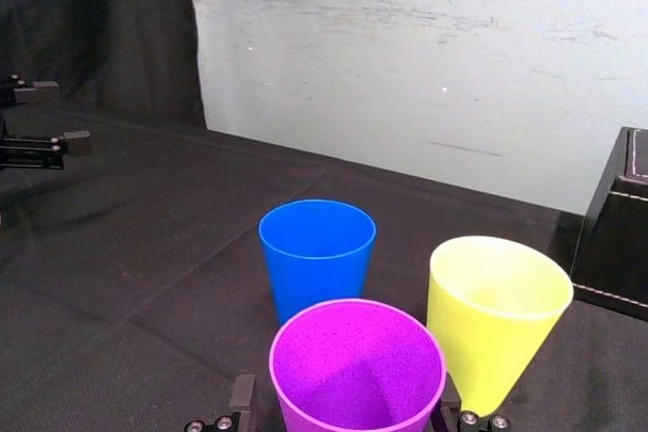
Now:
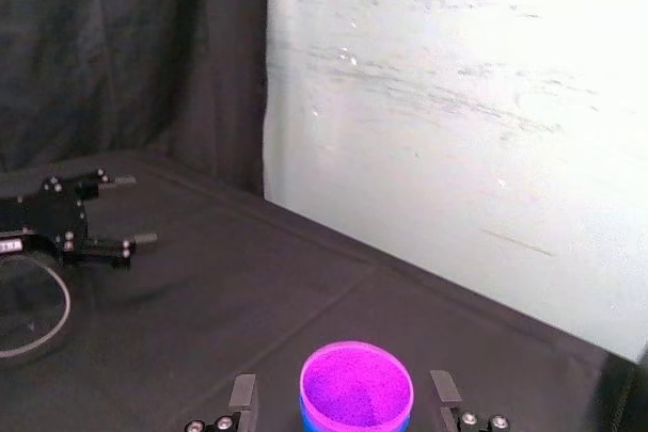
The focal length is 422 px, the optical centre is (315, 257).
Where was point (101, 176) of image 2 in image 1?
[17, 80]
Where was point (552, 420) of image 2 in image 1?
hidden
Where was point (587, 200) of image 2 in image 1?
[527, 92]
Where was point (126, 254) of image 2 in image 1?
[56, 148]
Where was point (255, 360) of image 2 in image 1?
[213, 253]
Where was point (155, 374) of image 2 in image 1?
[106, 277]
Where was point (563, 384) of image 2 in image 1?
[522, 239]
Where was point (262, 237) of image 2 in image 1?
[208, 158]
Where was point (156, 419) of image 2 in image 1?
[112, 313]
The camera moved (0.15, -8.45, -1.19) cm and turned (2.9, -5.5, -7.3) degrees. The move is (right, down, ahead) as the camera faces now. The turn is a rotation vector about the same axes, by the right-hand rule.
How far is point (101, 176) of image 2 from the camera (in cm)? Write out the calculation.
Match in image 1: (17, 80)
Lens distortion: small
With the camera's turn undone = (17, 80) rotated by (-2.9, 5.5, 7.3) degrees = (100, 83)
Shift in y = 83 - 176 = -93 px
Pixels from centre = 83 - 257 = -174 px
Depth = (focal length × move down - pixels from centre × move ahead) / shift = (422 × (-8.45) - (-174) × (-1.19)) / (-93) = (-3565.9 - 207.06) / (-93) = -3772.96 / (-93) = 40.6 cm
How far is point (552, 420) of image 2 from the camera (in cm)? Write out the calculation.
Match in image 1: hidden, so can't triangulate
Depth by eye ≈ 33.6 cm
